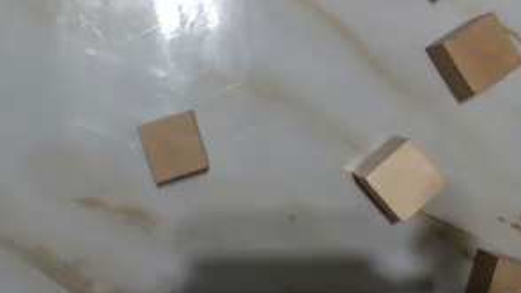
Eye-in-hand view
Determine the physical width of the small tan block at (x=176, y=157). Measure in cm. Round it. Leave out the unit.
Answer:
3
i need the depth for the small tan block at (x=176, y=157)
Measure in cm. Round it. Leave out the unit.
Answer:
40
